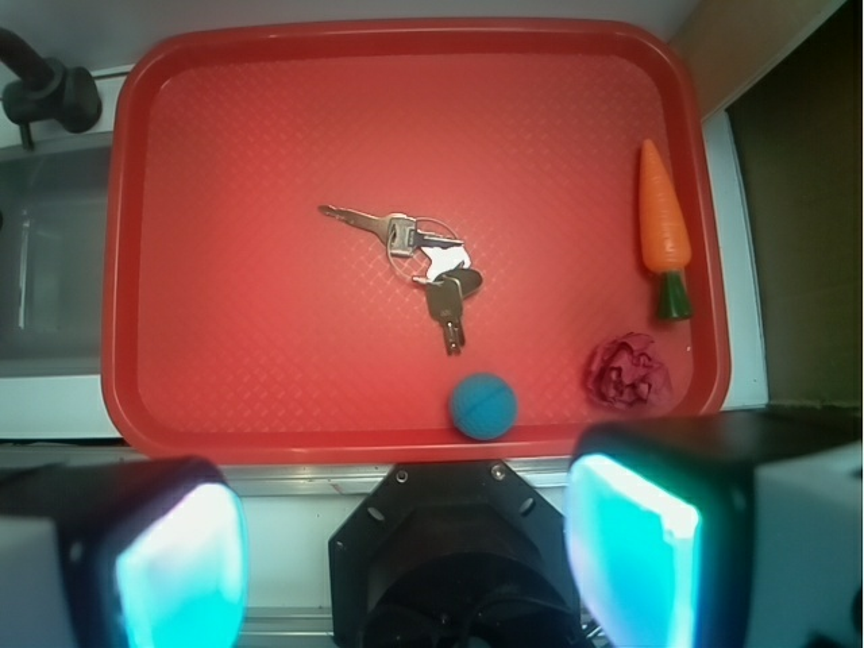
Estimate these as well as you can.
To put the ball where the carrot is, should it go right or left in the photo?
Right.
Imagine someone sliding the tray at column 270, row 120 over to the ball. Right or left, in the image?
Right.
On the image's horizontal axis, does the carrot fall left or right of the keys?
Right.
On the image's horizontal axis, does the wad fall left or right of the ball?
Right.
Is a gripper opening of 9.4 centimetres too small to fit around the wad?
No.
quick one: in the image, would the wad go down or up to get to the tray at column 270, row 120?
Up.
